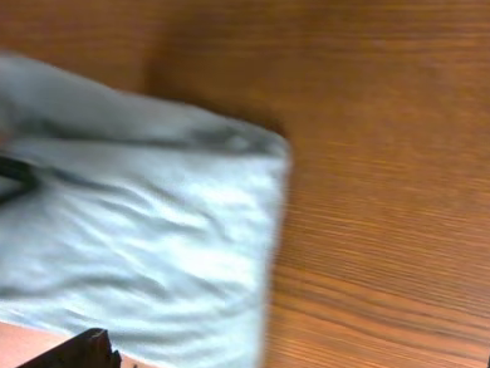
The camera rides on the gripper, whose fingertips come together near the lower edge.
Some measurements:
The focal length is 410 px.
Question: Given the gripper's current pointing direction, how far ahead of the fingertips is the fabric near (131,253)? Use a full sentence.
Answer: Along the tool axis, the fabric near (131,253) sits beyond the tool tip by 18.3 centimeters.

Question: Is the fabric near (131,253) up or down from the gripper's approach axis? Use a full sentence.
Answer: In the gripper frame, the vertical direction toward the fabric near (131,253) is down.

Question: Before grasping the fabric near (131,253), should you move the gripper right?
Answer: no

